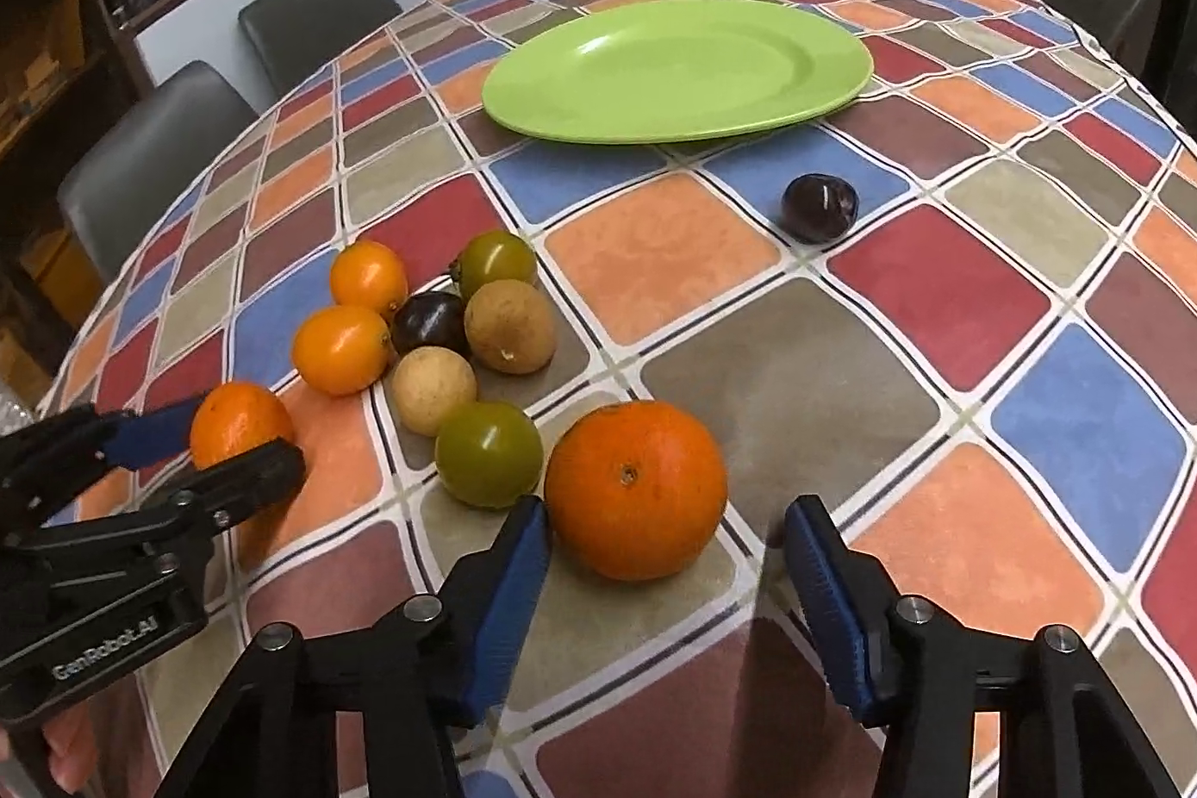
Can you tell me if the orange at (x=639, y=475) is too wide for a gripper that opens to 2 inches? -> No
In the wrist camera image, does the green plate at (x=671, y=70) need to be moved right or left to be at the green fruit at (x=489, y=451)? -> Left
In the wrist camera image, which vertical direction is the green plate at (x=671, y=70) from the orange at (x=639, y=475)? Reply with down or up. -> Up
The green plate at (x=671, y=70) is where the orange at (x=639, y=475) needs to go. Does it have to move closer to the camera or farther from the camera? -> Farther
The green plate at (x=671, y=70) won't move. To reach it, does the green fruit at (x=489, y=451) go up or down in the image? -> Up
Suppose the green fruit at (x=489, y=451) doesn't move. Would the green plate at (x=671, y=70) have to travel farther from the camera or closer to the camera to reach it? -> Closer
